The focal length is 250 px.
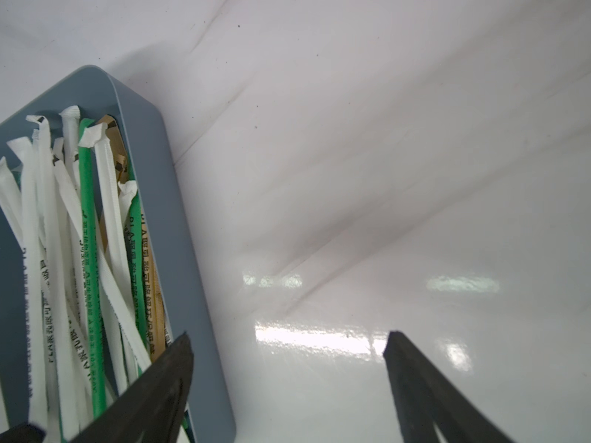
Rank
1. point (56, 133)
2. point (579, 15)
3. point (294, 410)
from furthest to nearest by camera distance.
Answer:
1. point (56, 133)
2. point (294, 410)
3. point (579, 15)

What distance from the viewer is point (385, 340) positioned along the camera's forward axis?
147mm

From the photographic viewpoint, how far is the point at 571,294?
0.121 meters

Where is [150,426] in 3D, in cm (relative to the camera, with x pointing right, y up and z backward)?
(-4.1, -5.4, -7.0)

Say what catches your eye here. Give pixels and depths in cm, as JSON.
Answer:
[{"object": "box", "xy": [179, 230], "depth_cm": 17.0}]

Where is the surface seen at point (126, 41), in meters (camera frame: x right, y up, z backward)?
(-0.134, 0.133, -0.190)

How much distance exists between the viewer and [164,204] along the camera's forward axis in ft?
0.529

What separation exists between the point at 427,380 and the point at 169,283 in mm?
137

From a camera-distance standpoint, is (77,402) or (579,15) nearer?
(579,15)

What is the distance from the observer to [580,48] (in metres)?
0.114

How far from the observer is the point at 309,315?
15.9cm

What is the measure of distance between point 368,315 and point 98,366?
0.176m

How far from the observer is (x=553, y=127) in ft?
0.390

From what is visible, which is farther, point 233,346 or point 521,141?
point 233,346

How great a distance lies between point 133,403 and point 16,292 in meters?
0.238

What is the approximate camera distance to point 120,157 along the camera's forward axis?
167 mm

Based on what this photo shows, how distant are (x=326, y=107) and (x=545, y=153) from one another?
4.29 inches

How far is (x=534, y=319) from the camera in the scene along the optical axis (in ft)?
0.411
